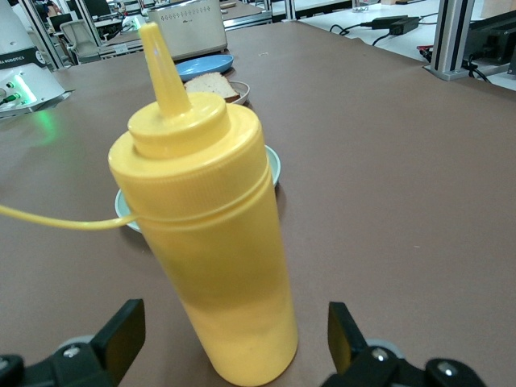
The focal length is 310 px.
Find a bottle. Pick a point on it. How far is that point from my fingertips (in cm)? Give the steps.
Where the fingertips would meet: pixel (239, 308), depth ~ 16.4 cm
Bottle: pixel (190, 169), depth ~ 10.1 cm
Forward = object depth - fingertip depth = 10.1 - 16.4 = -6.3 cm
Right of the fingertips ~ -1.2 cm
Down from the fingertips ~ -6.8 cm
Distance = sqrt(forward**2 + right**2 + down**2) = sqrt((-6.3)**2 + (-1.2)**2 + (-6.8)**2) = 9.3 cm
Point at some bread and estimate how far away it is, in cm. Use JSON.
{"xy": [212, 82], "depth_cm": 68.8}
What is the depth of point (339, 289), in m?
0.24
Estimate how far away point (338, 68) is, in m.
0.74
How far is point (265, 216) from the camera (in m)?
0.13
